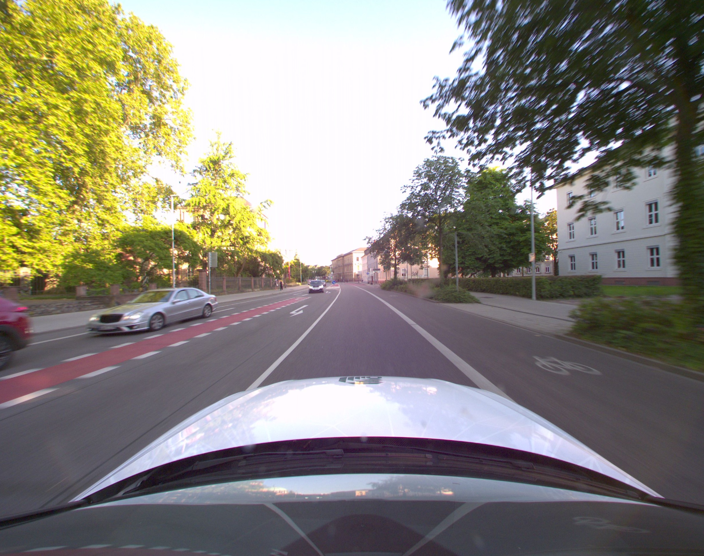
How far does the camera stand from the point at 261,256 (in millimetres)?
41889

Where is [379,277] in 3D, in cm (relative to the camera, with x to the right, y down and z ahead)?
(689, 18, 7998)

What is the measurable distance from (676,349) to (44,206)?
119ft

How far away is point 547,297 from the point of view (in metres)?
16.3

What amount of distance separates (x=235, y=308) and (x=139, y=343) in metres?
9.21

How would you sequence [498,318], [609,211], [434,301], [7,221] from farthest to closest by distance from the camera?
[7,221] → [434,301] → [498,318] → [609,211]

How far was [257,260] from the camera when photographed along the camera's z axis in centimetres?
5123

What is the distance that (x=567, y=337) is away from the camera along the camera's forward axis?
630 cm

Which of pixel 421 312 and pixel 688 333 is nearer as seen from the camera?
pixel 688 333

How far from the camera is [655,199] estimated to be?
78.5 feet

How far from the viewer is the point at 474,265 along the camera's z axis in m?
29.5

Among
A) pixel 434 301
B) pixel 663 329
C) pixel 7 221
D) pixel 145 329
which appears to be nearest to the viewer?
pixel 663 329

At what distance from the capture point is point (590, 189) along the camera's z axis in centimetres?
639

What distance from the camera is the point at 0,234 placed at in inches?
775

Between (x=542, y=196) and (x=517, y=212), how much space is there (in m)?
26.2

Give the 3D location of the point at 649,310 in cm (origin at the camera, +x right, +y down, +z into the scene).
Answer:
(618, 70, 555)

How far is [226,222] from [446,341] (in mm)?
31339

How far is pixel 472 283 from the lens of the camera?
2509cm

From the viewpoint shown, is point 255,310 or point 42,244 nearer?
point 255,310

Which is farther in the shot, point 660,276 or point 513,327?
point 660,276

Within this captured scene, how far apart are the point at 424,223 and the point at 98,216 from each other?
4292cm

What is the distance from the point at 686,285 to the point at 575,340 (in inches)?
80.0

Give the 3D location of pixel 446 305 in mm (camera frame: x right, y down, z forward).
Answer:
(5031, 1605, 14821)
